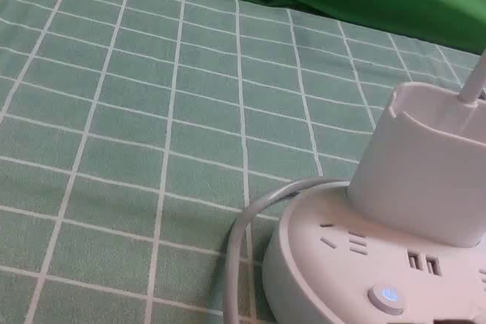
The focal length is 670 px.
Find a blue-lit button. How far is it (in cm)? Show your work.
Pixel: (384, 296)
Edge pixels: (374, 286), (401, 313)
Size in pixels = √((401 - 374)² + (313 - 286)²) = 38 px
Physical size ≈ 1.5 cm
Depth = focal length · physical size / size in pixels = 670 · 1.5 / 38 = 26.4 cm
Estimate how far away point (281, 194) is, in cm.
38.1
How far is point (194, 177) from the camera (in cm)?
38.5
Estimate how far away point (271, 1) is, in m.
0.614
